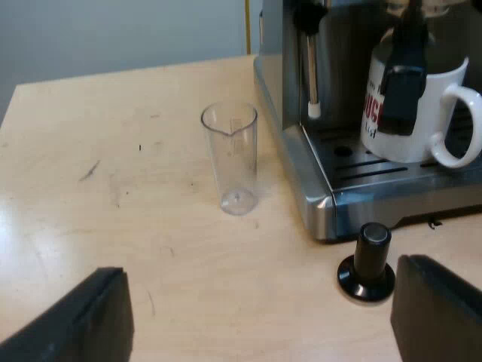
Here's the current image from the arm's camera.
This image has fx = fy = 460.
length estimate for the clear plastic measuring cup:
5 in
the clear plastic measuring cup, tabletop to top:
4 in
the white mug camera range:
15 in
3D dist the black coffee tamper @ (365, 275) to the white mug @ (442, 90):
7 in
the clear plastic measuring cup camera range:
17 in
